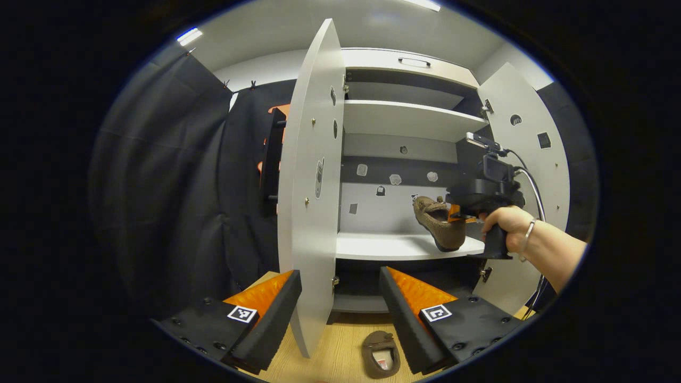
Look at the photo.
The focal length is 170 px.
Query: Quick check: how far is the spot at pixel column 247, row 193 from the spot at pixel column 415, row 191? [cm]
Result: approximately 89.2 cm
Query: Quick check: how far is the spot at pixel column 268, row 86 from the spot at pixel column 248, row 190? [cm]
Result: approximately 81.2 cm
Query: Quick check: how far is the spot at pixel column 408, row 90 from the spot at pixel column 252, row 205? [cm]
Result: approximately 102.4 cm
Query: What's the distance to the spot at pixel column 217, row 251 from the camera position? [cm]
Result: approximately 70.7 cm
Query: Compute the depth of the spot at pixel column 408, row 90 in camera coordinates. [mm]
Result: approximately 521 mm
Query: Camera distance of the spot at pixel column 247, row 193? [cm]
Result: approximately 89.6 cm
